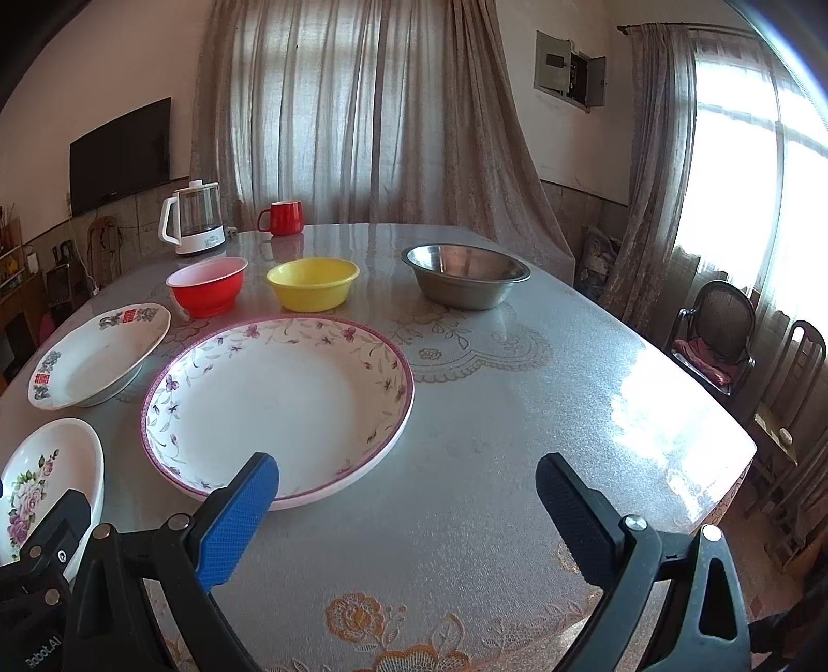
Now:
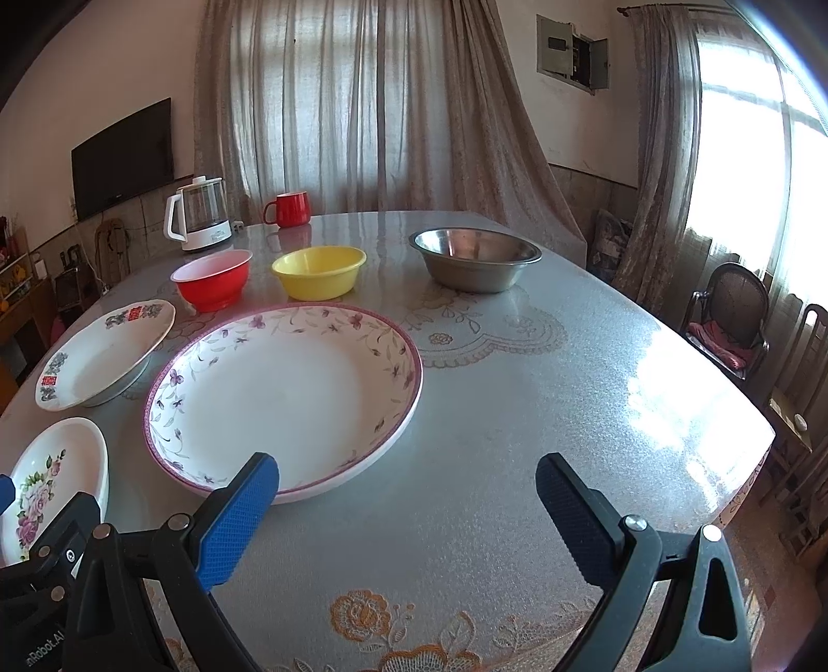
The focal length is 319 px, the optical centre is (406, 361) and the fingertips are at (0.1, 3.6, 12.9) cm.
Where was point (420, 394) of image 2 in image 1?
[411, 408]
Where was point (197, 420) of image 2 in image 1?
[193, 425]
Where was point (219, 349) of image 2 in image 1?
[214, 357]
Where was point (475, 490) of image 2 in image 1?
[463, 499]
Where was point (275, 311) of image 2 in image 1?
[269, 321]
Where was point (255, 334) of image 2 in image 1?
[250, 343]
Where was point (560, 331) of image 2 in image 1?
[546, 349]
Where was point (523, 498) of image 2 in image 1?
[510, 506]
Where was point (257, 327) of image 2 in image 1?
[252, 337]
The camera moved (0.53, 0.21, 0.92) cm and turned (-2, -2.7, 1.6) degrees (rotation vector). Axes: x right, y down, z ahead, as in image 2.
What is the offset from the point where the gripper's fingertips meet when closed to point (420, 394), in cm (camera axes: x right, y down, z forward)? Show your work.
Match in image 1: (411, 408)
Lens distortion: small
With the camera's turn undone = (411, 408) rotated by (2, 2.7, -1.6) degrees = (427, 396)
Shift in x = 427 - 420 = 7 px, too small to triangulate
Depth ≈ 19.0 cm
Right of the camera = (x - centre x) × depth / focal length = (420 - 406) × 19.0 / 319 = 0.8 cm
Down from the camera = (y - centre y) × depth / focal length = (394 - 361) × 19.0 / 319 = 2.0 cm
From the fingertips = (right, down, depth) - fingertips = (0.8, 2.0, 19.0) - (0.1, 3.6, 12.9) = (0.7, -1.6, 6.1) cm
Between the fingers? no
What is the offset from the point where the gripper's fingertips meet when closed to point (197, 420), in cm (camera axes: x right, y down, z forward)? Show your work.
Match in image 1: (193, 425)
Lens distortion: too large to triangulate
Depth ≈ 19.1 cm
Right of the camera ≈ -15.1 cm
Down from the camera ≈ 4.2 cm
From the fingertips = (right, down, depth) - fingertips = (-15.1, 4.2, 19.1) - (0.1, 3.6, 12.9) = (-15.2, 0.6, 6.2) cm
Between the fingers? no
